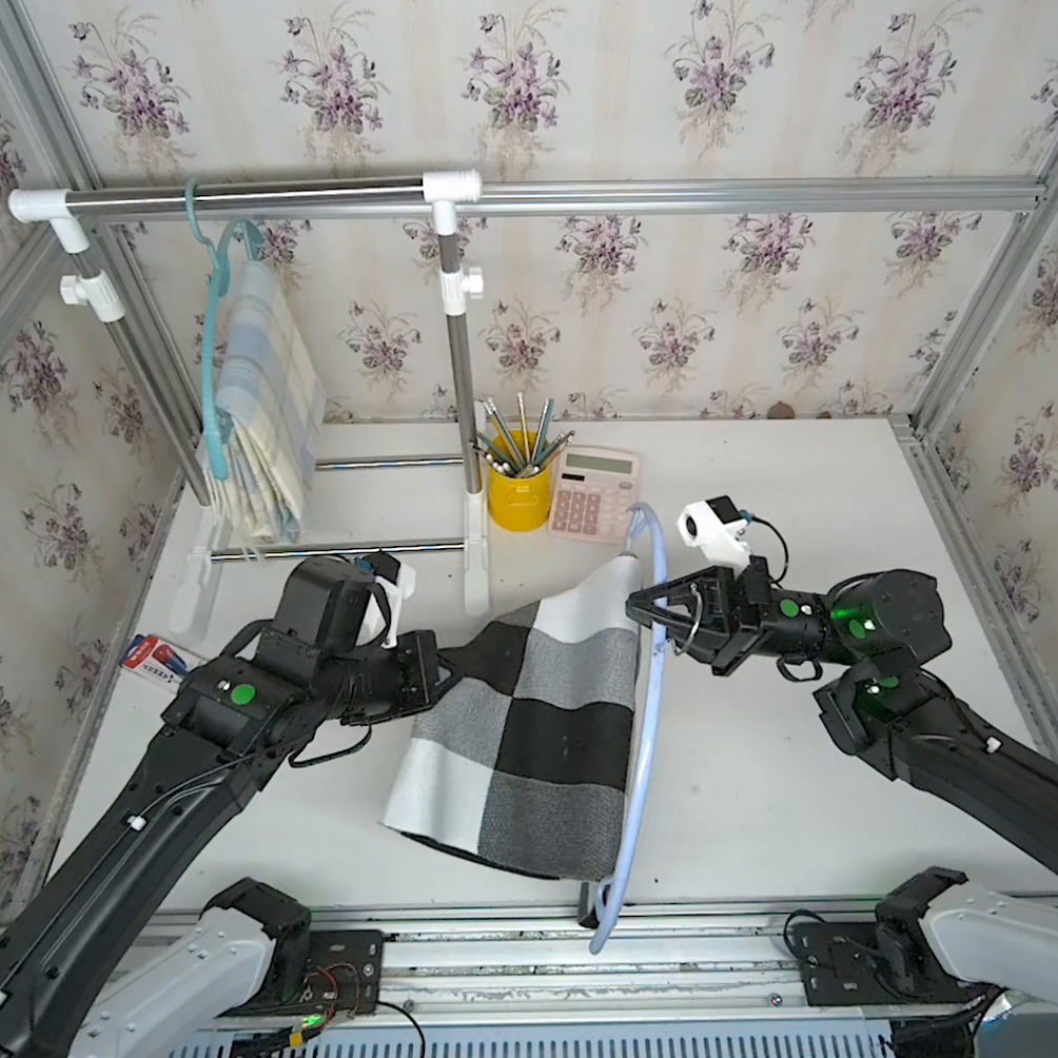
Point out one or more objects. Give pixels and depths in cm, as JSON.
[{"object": "blue cream plaid scarf", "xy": [272, 412], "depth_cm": 84.9}, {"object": "teal plastic hanger", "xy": [222, 423], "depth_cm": 77.5}, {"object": "bundle of pencils", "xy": [521, 448], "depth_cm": 106.9}]
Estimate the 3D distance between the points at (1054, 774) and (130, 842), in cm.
58.0
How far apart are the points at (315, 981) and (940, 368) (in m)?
1.164
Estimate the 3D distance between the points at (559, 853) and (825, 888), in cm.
33.6
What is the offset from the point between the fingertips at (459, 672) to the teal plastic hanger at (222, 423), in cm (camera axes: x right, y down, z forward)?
-24.1, -24.5, 2.7
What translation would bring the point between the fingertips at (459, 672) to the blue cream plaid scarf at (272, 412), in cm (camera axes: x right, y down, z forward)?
-21.7, -26.3, 10.2
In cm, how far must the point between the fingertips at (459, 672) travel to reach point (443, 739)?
7.0
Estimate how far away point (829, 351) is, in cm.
119.2
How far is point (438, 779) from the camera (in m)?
0.686
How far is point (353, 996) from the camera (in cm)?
72.5
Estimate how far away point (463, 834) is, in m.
0.713
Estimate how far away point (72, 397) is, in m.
0.962
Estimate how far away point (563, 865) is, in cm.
64.1
